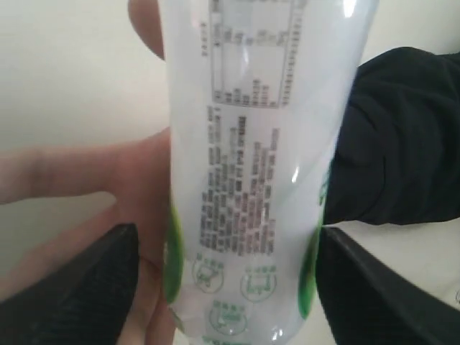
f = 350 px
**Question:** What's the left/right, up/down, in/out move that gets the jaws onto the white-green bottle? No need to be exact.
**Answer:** Left by 0 cm, down by 0 cm and back by 2 cm

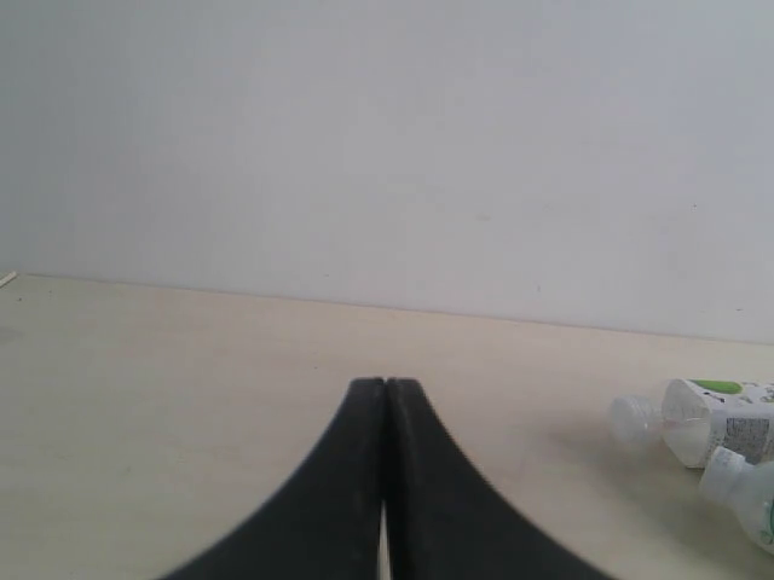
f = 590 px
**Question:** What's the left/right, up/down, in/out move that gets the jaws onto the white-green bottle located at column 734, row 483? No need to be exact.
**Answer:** Right by 24 cm, down by 22 cm and forward by 24 cm

